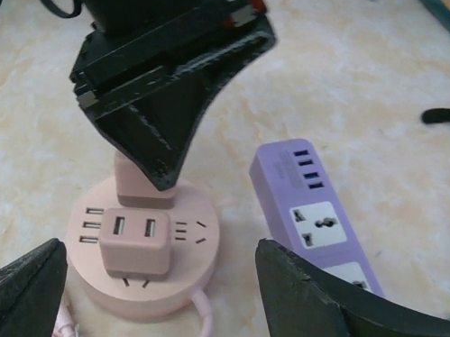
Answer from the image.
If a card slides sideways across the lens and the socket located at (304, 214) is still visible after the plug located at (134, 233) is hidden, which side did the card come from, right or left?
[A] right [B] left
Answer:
B
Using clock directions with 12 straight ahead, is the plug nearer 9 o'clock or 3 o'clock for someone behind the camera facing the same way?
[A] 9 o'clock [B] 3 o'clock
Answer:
A
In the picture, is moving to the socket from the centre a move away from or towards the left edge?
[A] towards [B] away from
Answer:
B
